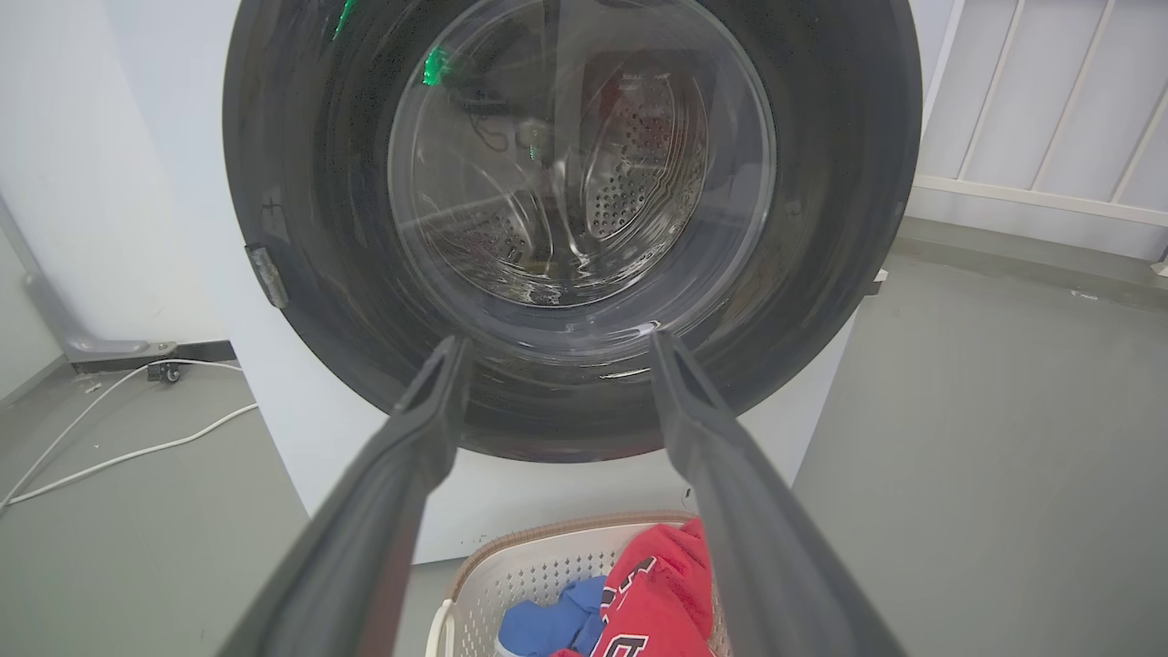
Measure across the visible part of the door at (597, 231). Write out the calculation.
Actual size ≈ 48.7 cm
Opposite edges: (242, 231), (896, 231)
Apparent size = 896 − 242 = 654 px
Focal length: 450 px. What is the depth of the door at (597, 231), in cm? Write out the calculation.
Depth = focal length × actual size / apparent size = 450 × 48.7 / 654 = 33.5 cm
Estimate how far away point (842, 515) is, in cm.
65.5
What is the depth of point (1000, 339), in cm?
104.3
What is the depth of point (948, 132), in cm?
134.7
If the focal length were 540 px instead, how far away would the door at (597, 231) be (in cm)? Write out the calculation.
Depth = focal length × actual size / apparent size = 540 × 48.7 / 654 = 40.2 cm
